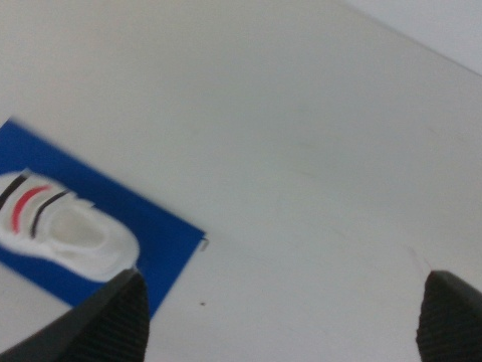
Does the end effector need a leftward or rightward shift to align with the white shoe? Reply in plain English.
The lateral correction needed for the white shoe is to the left.

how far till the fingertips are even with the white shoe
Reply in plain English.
Depth-wise, along the approach, the white shoe lies in front of the fingers by 0.205 m.

